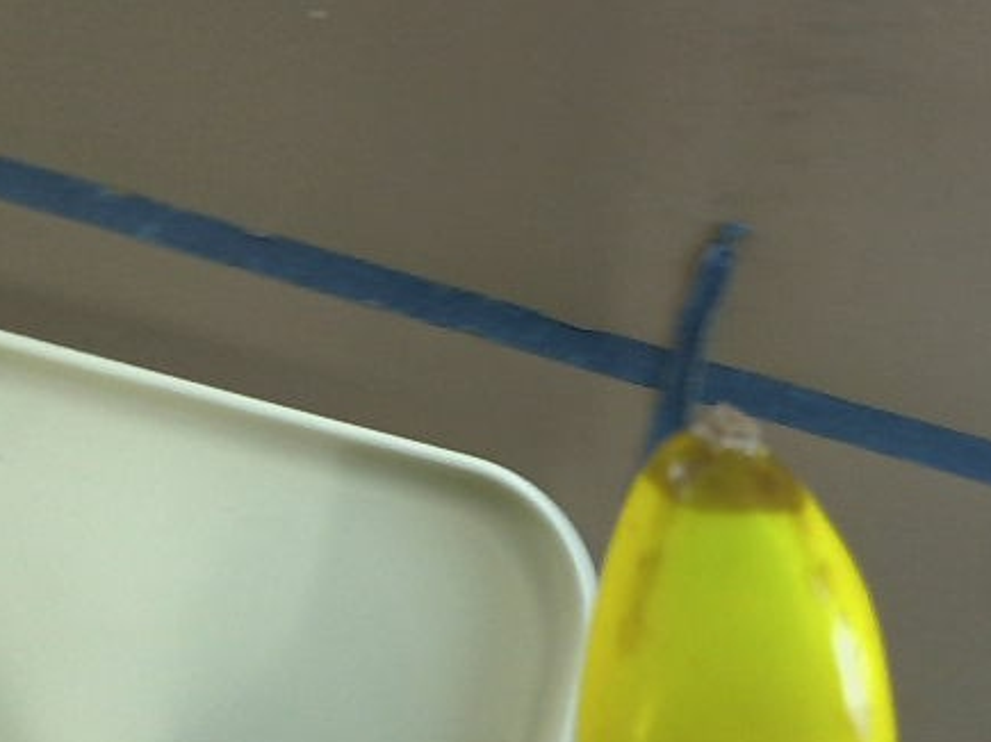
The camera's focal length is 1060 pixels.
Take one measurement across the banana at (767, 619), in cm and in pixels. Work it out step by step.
Actual size ≈ 3.1 cm
Endpoints: (593, 619), (875, 619)
Apparent size = 875 − 593 = 282 px
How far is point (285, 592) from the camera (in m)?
0.238
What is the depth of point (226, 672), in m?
0.237
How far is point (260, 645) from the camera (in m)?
0.237
